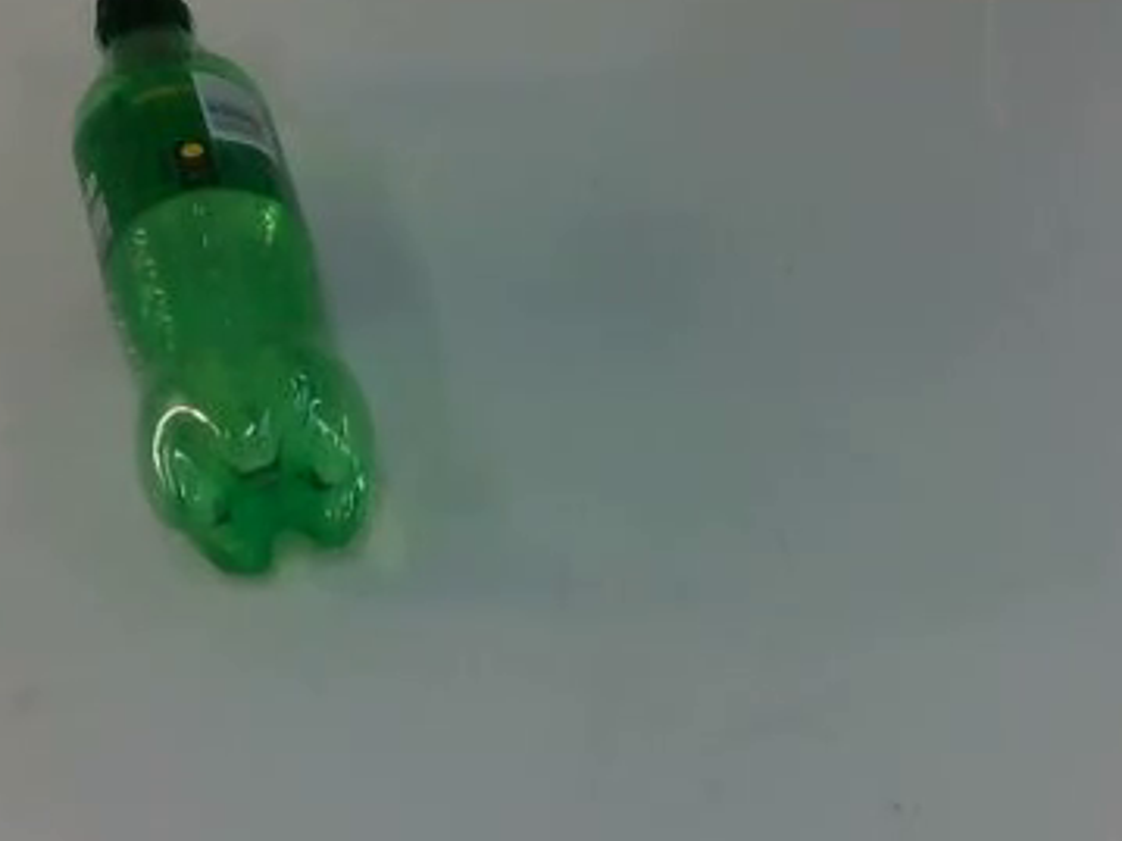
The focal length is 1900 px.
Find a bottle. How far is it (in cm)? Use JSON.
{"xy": [254, 420], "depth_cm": 48.1}
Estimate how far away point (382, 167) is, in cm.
62.8
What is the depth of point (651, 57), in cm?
66.2
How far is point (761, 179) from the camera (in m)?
0.616
